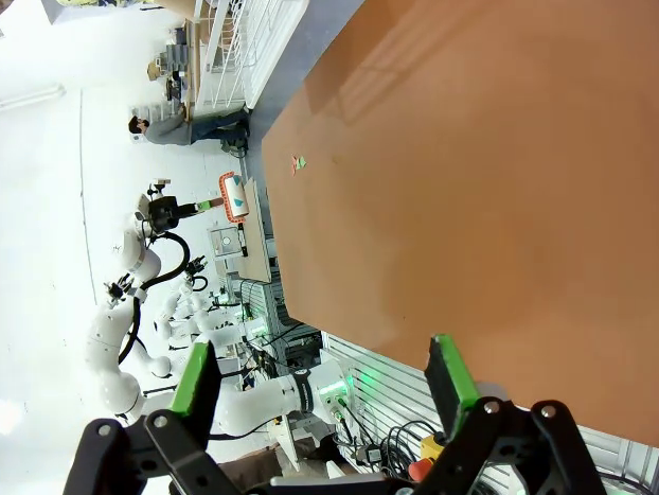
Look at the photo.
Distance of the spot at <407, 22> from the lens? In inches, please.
Looks like 18.7 in.
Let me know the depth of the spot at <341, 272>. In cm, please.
The camera is 82.7 cm from the spot at <341, 272>.
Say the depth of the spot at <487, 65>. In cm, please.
36.0 cm.
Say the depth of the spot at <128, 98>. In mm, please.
3278 mm.
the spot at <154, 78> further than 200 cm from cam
yep
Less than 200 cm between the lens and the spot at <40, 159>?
nope
